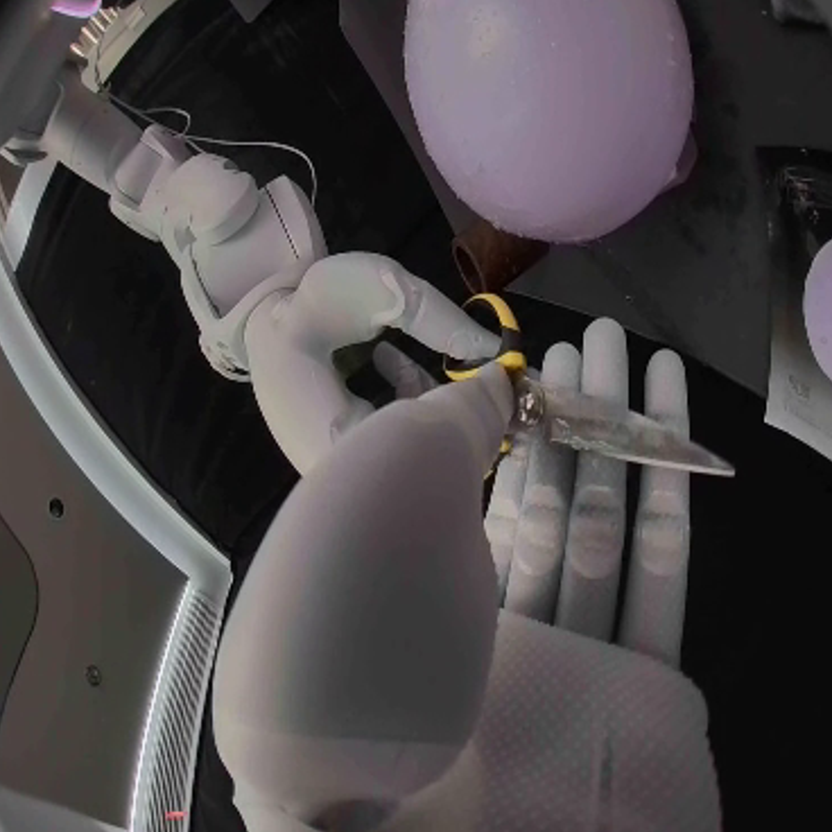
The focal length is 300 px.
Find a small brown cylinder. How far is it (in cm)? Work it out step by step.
Pixel: (487, 256)
Opposite edges: (474, 225), (517, 277)
Apparent span = √((517 − 474)² + (277 − 225)²) = 67 px
Real span ≈ 7.4 cm
Depth = focal length × real span / apparent span = 300 × 7.4 / 67 = 33.1 cm
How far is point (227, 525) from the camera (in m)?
1.342
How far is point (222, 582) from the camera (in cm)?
133.4
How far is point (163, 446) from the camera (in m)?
1.070
